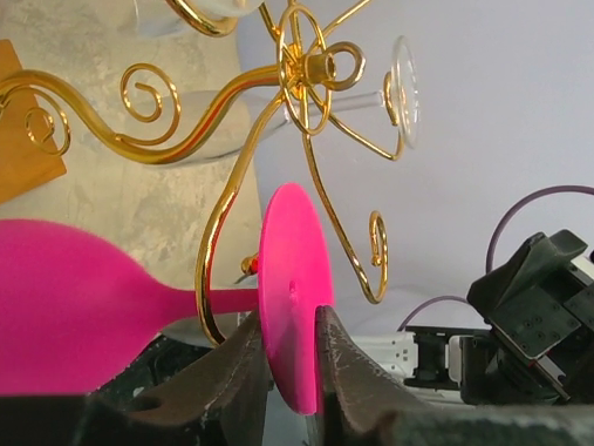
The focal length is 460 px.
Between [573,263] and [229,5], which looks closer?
[229,5]

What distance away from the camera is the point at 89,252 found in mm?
163

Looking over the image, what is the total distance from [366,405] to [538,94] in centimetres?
72.6

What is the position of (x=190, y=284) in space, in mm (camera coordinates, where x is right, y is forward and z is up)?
(-149, 645, -87)

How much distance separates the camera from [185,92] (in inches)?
25.58

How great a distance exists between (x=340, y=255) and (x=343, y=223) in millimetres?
63

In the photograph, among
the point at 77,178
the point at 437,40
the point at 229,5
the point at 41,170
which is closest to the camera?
the point at 229,5

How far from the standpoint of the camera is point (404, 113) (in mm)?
286

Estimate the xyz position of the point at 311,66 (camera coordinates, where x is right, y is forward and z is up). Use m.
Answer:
(0.006, 0.204, 0.069)

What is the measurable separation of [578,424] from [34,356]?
16.2 centimetres

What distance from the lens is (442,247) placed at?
76.9 centimetres

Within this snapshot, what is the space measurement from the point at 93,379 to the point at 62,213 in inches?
13.83

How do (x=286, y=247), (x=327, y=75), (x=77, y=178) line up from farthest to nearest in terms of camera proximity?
(x=77, y=178), (x=327, y=75), (x=286, y=247)

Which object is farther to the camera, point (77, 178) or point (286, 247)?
point (77, 178)

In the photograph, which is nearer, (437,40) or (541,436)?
(541,436)

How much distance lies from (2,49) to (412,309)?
69.1 centimetres

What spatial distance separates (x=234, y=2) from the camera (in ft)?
0.377

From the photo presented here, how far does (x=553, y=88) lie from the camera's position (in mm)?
658

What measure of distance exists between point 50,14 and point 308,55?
37.5 centimetres

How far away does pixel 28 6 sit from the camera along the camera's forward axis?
43.8 cm

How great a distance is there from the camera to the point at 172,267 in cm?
61.1

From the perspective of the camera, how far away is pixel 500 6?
2.166 ft

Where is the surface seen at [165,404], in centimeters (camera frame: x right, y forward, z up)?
(-2.0, 7.1, -2.8)
